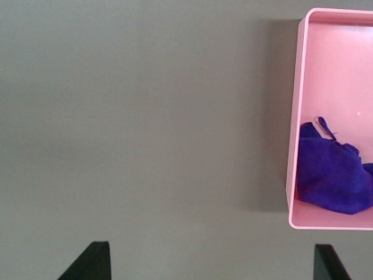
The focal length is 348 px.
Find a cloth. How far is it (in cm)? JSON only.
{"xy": [341, 180], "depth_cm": 56.3}
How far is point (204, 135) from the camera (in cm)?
59.4
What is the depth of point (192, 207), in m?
0.630
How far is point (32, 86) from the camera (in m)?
0.567
